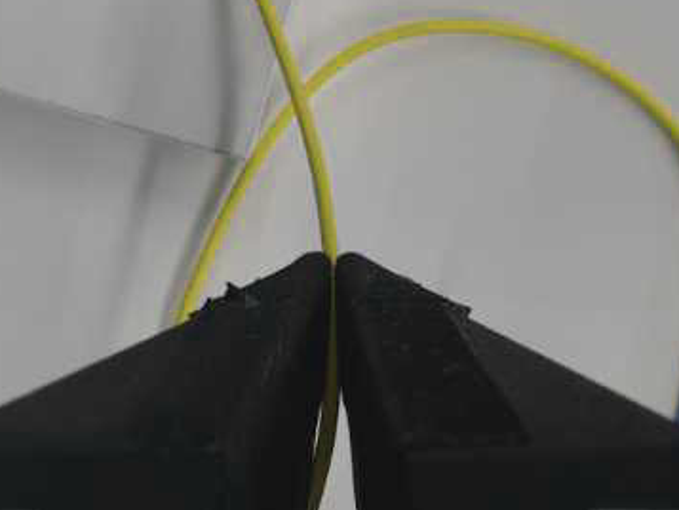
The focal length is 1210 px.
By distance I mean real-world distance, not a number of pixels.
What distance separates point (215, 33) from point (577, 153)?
70mm

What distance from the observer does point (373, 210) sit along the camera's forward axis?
21.5cm

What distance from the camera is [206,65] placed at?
7.42 inches

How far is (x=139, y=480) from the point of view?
0.236 ft

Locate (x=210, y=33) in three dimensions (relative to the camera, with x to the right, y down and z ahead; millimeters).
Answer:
(-20, -35, 188)

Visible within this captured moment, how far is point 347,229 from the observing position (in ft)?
0.71

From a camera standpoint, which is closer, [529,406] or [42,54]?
[529,406]

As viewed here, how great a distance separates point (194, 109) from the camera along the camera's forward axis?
0.621 ft

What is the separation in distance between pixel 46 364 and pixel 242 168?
0.05 metres

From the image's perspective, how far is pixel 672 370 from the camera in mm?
226

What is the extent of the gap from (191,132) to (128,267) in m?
0.03

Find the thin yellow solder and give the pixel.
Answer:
[282,59]

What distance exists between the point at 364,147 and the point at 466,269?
0.03 m

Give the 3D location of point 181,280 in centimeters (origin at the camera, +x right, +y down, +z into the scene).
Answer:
(-2.8, 0.5, 21.4)

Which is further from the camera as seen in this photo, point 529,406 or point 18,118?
point 18,118

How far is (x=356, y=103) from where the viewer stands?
21.1 centimetres

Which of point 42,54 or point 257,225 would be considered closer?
point 42,54

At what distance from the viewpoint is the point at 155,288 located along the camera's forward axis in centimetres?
21.4
